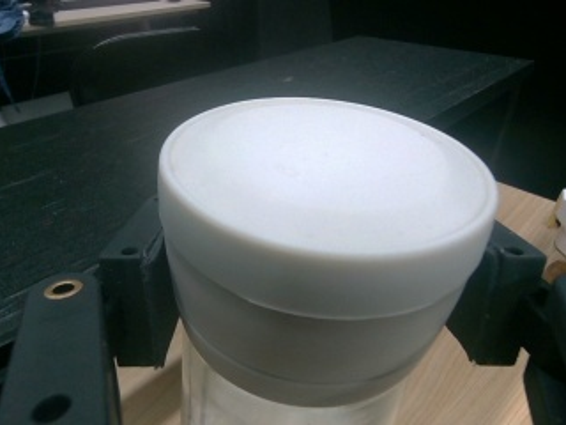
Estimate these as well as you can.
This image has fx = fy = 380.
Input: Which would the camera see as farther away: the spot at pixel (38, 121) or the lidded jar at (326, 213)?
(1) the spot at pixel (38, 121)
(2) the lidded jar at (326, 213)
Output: (1) the spot at pixel (38, 121)
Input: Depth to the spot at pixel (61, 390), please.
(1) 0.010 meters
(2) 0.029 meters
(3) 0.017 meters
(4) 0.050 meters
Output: (4) 0.050 meters
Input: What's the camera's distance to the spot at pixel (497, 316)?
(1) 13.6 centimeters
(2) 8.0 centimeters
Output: (2) 8.0 centimeters
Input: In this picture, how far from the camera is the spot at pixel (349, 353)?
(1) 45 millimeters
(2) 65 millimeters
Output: (2) 65 millimeters
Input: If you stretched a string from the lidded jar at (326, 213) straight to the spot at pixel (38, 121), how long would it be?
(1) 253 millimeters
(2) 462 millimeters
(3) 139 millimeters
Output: (1) 253 millimeters
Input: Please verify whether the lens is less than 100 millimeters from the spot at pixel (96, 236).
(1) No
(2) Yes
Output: (1) No
